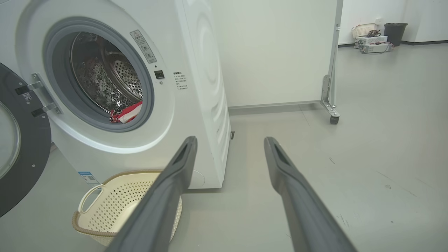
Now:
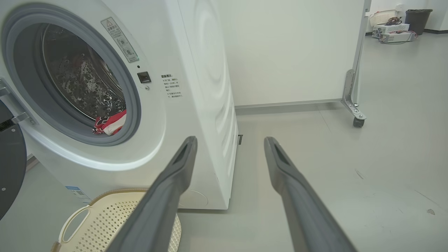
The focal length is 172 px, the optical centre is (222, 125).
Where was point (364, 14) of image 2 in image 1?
[335, 28]
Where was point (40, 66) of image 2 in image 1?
[68, 65]
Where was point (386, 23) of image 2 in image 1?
[367, 35]
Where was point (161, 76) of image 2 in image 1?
[173, 73]
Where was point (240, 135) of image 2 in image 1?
[232, 131]
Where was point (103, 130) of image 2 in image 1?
[119, 119]
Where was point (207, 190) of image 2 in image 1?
[204, 170]
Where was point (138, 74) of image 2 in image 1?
[155, 72]
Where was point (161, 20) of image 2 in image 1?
[176, 33]
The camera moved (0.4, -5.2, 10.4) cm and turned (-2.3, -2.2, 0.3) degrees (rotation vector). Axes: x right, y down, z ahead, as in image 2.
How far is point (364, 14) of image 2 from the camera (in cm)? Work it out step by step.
Match in image 1: (335, 28)
Lens distortion: too large to triangulate
Depth ≈ 63.0 cm
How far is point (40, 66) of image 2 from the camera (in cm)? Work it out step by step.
Match in image 1: (68, 65)
Lens distortion: too large to triangulate
Depth ≈ 39.9 cm
